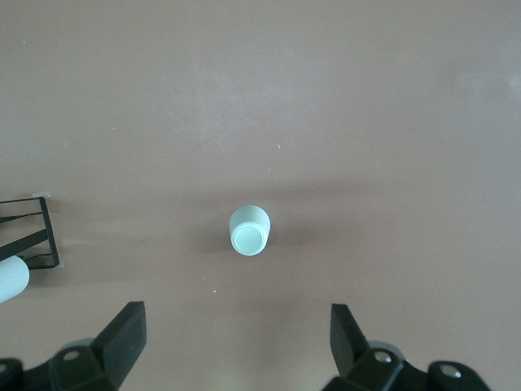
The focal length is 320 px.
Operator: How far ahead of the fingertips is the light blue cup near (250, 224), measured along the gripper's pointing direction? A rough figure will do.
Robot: Close to 33 centimeters.
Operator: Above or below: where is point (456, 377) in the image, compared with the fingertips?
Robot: In the image, point (456, 377) is below the fingertips.
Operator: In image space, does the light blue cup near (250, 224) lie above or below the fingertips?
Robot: The light blue cup near (250, 224) appears above the fingertips in the photo.
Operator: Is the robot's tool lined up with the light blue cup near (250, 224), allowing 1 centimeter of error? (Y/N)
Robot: N
